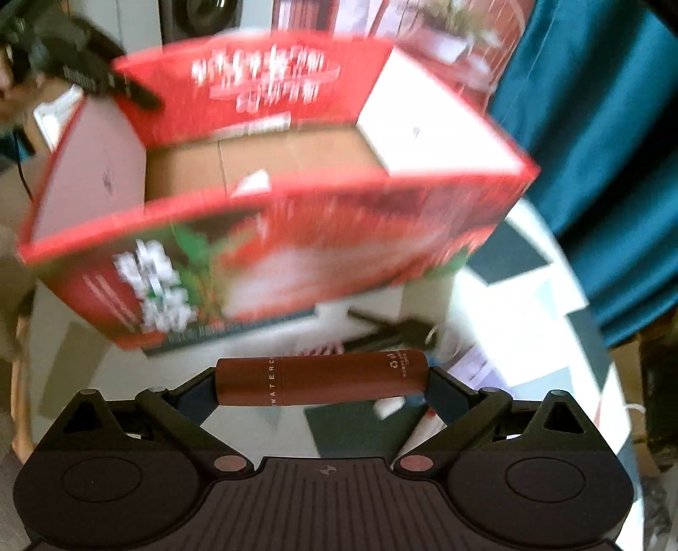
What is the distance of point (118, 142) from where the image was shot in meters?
0.217

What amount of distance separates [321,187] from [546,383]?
0.289 metres

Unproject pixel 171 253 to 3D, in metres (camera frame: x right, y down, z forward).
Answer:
(-0.072, -0.020, 0.138)

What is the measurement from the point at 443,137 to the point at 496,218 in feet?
0.297

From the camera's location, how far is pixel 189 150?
308 millimetres

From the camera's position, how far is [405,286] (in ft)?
0.916

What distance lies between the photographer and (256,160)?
312 mm

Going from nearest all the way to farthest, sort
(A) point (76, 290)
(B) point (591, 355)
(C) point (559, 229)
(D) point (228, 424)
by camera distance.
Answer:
1. (A) point (76, 290)
2. (D) point (228, 424)
3. (B) point (591, 355)
4. (C) point (559, 229)

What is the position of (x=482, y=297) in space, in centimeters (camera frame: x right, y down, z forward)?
(15.9, 0.2, 28.8)

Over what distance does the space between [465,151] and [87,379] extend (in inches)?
14.49

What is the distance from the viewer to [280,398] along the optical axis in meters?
0.112

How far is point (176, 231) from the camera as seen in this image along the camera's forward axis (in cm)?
12.8

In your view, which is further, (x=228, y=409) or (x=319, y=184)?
(x=228, y=409)

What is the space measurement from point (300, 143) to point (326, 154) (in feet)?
0.116

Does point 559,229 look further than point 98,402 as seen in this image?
Yes

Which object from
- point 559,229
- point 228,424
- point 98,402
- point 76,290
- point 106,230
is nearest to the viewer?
point 98,402

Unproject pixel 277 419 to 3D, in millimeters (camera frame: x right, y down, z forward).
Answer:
(-33, 89, 215)

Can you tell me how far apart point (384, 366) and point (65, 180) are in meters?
0.203

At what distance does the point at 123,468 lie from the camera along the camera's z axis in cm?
4.7

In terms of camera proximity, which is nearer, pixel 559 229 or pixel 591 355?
pixel 591 355

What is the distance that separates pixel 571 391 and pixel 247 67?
0.479m

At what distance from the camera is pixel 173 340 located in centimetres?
22.6

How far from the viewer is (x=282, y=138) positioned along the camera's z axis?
33.4 centimetres
